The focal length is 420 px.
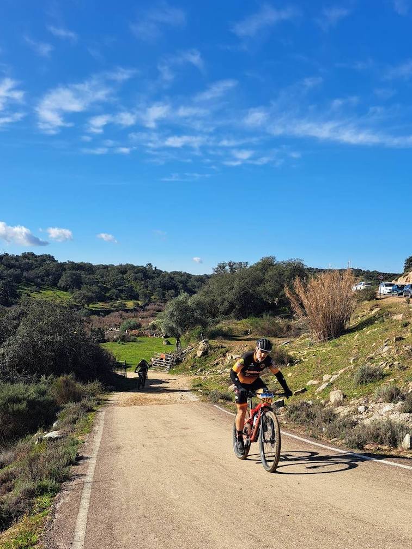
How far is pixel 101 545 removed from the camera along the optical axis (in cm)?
430

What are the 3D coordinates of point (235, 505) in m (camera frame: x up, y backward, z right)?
(-3.00, -5.17, 0.38)

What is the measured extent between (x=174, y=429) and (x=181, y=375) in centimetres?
1753

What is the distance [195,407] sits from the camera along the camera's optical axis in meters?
15.2

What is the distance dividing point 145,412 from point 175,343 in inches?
1225

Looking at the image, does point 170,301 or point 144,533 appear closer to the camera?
point 144,533

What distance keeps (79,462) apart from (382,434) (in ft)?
19.9

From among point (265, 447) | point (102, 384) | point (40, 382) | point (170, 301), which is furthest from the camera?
point (170, 301)

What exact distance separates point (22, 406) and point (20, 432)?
2.65 feet

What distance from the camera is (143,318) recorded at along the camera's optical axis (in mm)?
71965

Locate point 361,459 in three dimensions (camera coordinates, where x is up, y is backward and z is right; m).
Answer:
(-3.32, -7.12, 2.78)

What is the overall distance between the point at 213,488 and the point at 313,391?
27.9 ft

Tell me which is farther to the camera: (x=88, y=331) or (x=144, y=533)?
(x=88, y=331)

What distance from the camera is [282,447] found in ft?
26.7

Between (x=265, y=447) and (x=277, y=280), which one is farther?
(x=277, y=280)

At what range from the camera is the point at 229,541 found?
4.17 meters

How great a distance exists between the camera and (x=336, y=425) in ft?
31.2

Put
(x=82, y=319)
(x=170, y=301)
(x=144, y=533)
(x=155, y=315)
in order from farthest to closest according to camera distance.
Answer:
(x=155, y=315) > (x=170, y=301) > (x=82, y=319) > (x=144, y=533)

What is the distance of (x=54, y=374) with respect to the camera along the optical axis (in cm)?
2003

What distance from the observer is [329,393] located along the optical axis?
12442 mm

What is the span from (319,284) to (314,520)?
18.6 meters

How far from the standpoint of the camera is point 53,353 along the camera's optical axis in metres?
20.3

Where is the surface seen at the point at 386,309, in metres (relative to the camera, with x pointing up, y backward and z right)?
(-1.99, -22.79, 9.96)
